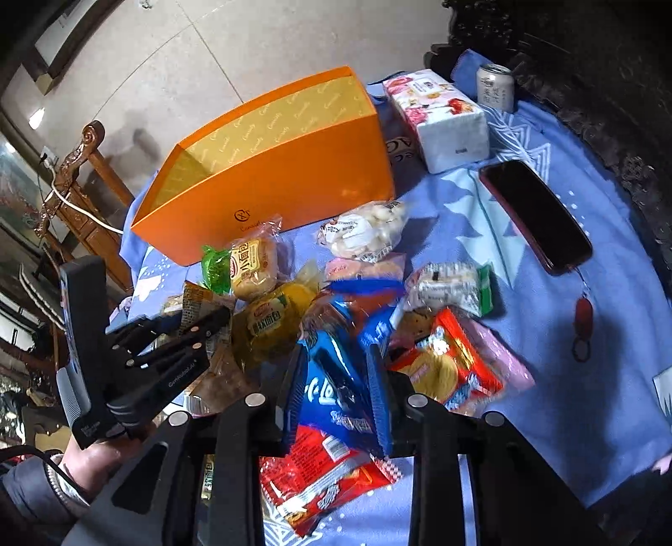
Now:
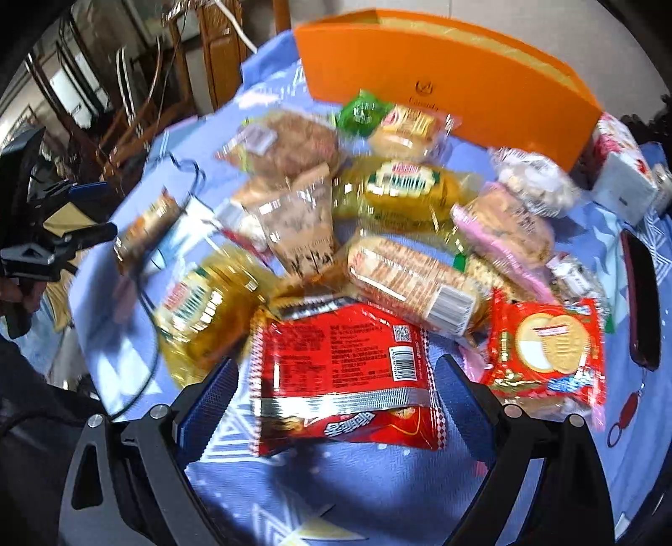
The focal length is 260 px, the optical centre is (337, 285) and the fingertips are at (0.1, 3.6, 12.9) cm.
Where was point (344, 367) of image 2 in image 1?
[305, 467]
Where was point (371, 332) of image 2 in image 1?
[308, 438]
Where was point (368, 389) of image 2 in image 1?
[324, 473]
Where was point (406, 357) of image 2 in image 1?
[335, 442]
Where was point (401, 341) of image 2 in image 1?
[326, 434]
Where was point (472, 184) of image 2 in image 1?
[316, 274]
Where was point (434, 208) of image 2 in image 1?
[296, 318]
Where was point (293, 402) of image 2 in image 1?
[292, 500]
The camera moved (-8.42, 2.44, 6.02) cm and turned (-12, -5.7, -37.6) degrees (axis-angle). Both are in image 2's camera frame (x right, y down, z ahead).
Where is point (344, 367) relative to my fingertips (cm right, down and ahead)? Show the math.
In image 1: (305, 467)
Lens distortion: too large to triangulate
Depth by eye ≈ 13.6 cm
Right of the camera = (x - centre x) * depth / focal length = (344 - 337) * 13.6 / 260 = 0.4 cm
Down from the camera = (y - centre y) * depth / focal length = (367 - 285) * 13.6 / 260 = 4.3 cm
Offset = (right, down, depth) - fingertips = (0.4, 4.3, 13.6) - (0.1, 3.6, 12.9) = (0.3, 0.7, 0.7) cm
Between the fingers? yes
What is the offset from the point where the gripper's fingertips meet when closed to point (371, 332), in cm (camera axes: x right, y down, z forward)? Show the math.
In image 1: (308, 438)
Lens distortion: too large to triangulate
Depth by eye ≈ 14.7 cm
Right of the camera = (x - centre x) * depth / focal length = (371 - 337) * 14.7 / 260 = 1.9 cm
Down from the camera = (y - centre y) * depth / focal length = (332 - 285) * 14.7 / 260 = 2.7 cm
Offset = (right, down, depth) - fingertips = (1.9, 2.7, 14.7) - (0.1, 3.6, 12.9) = (1.8, -0.9, 1.8) cm
Between the fingers? no
